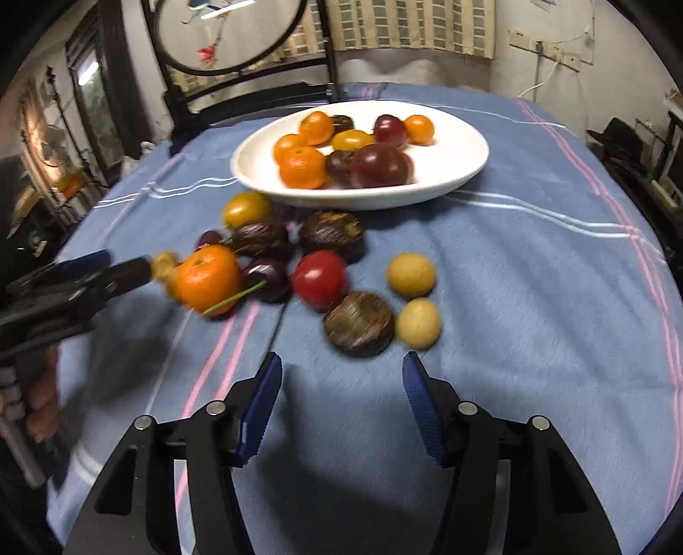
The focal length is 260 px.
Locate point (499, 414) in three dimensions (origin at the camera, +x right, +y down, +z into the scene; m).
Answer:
(0.075, 0.059, 0.100)

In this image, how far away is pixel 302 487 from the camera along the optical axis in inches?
3.71

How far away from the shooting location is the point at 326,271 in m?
0.135

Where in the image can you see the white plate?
[460,171]

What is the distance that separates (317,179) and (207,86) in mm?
437

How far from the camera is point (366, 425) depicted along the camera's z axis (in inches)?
4.34

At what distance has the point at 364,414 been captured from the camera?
11.4cm

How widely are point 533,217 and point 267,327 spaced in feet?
0.739

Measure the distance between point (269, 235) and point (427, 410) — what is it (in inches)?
4.99

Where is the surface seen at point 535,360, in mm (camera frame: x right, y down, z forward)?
(104, 38, 110)

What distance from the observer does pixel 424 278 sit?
0.134 meters

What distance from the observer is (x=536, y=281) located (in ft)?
0.458

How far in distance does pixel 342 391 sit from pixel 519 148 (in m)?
0.360

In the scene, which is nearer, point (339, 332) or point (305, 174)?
point (339, 332)

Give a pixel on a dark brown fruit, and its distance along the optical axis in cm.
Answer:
(358, 323), 12.4 cm

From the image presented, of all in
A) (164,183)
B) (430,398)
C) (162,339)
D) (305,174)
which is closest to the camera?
(430,398)

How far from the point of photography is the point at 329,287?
0.134 m

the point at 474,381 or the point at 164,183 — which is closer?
the point at 474,381

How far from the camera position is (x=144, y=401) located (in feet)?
0.401
